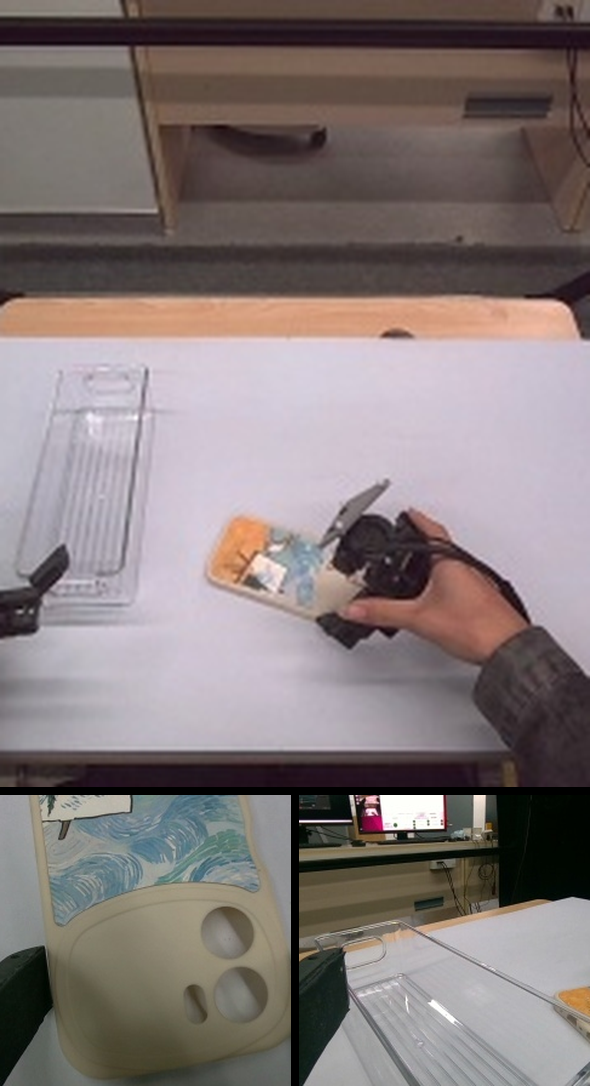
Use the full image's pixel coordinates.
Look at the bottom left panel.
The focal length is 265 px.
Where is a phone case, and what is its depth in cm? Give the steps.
Location: (161, 977)
Edge pixels: (46, 940), (275, 909)
Apparent span = √((275 − 46)² + (940 − 909)²) = 231 px
Real span ≈ 8.0 cm
Distance = focal length × real span / apparent span = 265 × 8.0 / 231 = 9.2 cm
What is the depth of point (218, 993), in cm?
10.0
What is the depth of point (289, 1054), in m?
0.096
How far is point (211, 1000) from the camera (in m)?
0.089
